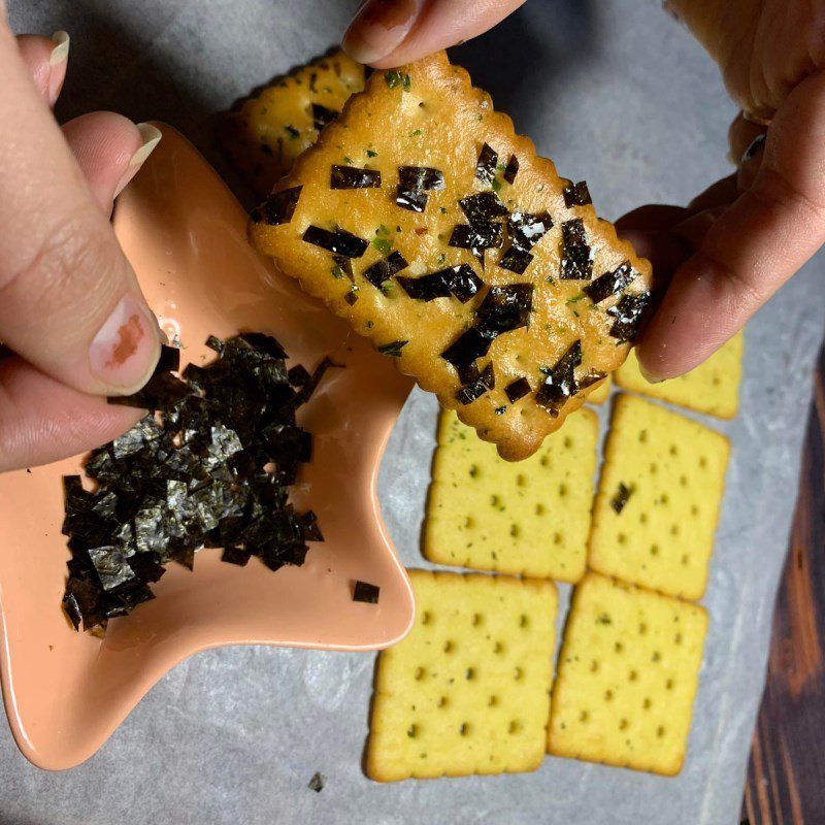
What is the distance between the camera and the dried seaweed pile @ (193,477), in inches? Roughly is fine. About 8 inches from the camera.
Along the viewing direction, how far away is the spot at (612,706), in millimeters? Estimated at 276 millimeters.
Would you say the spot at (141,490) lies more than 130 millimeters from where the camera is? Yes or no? Yes.
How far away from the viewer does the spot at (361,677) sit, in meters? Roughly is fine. Close to 0.25 meters.
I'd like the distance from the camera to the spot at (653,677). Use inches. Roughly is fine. 11 inches.
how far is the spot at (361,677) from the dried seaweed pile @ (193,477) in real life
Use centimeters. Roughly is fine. I get 6 centimeters.
